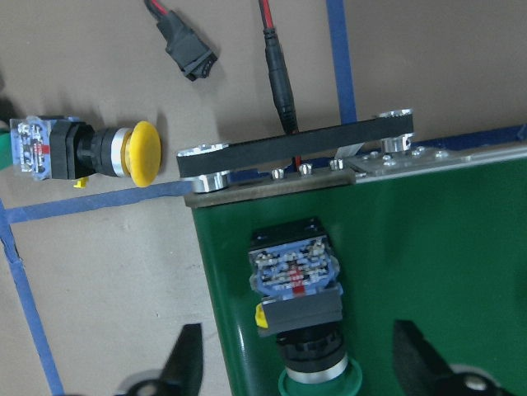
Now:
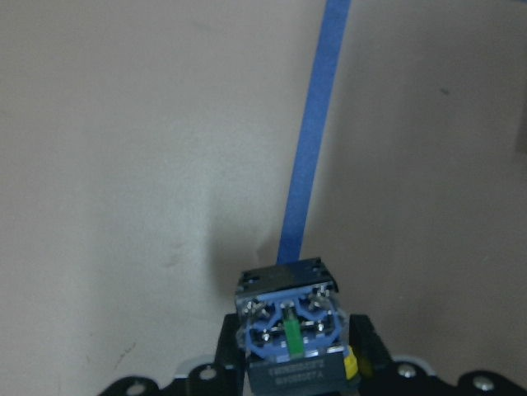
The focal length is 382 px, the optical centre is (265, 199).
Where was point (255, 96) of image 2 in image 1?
out of view
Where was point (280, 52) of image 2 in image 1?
out of view
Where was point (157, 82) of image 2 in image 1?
out of view
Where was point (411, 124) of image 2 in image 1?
out of view
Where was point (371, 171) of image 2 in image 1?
out of view
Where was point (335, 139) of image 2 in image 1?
out of view
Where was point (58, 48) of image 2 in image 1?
out of view
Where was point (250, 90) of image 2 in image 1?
out of view
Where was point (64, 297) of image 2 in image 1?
out of view
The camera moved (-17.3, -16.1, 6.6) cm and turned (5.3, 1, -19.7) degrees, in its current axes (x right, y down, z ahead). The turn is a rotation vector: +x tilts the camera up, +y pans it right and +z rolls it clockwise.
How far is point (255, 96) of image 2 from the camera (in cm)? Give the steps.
In image 1: out of view, so can't triangulate
Depth by eye ≈ 16.4 cm
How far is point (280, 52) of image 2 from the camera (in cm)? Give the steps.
In image 1: out of view, so can't triangulate
Depth by eye ≈ 16.1 cm
